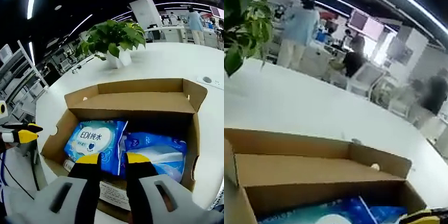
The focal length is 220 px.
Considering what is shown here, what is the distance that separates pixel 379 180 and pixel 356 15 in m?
3.260

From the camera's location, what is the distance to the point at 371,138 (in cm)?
72.6

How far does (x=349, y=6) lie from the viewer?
598.7 cm

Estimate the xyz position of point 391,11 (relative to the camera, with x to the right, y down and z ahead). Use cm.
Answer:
(159.9, -278.3, 545.0)

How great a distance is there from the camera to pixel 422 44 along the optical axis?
5.525 m

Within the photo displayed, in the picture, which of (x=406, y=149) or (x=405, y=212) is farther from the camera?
(x=406, y=149)

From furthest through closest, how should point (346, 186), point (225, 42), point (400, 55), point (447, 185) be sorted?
point (400, 55) > point (447, 185) > point (225, 42) > point (346, 186)

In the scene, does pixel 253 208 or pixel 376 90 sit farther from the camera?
pixel 376 90

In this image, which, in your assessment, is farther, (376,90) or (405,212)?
(376,90)

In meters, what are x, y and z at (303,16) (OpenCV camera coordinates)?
(-0.321, -1.213, 2.545)

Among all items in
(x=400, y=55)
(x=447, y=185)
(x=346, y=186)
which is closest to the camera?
(x=346, y=186)

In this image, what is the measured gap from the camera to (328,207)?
256 millimetres

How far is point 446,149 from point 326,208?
468.4cm

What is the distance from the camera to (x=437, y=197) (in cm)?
61.8

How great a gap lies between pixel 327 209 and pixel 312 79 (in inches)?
34.25

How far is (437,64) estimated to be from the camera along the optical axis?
213.02 inches

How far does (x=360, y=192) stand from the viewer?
0.960ft

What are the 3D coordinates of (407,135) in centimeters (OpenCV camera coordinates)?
(35.2, 9.7, 103.3)

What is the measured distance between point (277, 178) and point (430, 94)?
336.4 cm

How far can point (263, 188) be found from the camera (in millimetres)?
194

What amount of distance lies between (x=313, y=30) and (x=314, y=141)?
2.547 metres

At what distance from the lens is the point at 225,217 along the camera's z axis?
22.5cm

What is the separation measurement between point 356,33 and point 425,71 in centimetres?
303.6
